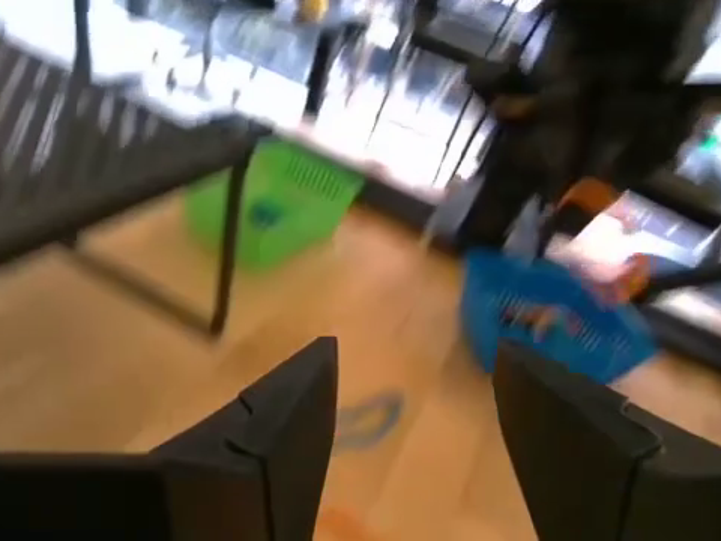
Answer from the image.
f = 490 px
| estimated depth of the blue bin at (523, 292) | 484 mm |
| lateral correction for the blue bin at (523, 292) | Right |
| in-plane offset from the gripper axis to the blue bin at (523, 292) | Right: 142 mm and down: 126 mm |
